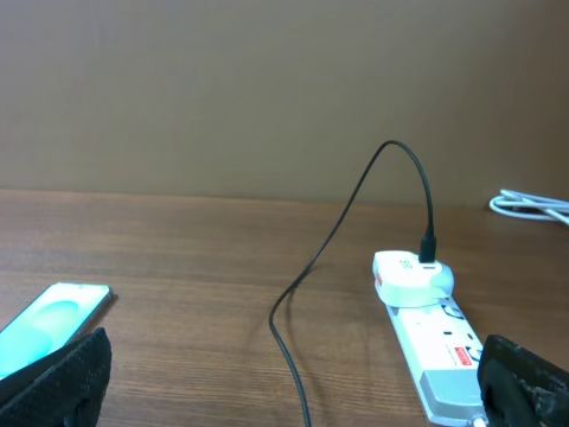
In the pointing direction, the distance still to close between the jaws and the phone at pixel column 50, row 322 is 20.7 cm.
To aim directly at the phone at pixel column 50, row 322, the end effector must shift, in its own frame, down.
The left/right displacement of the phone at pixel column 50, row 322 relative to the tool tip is 22.9 cm to the left.
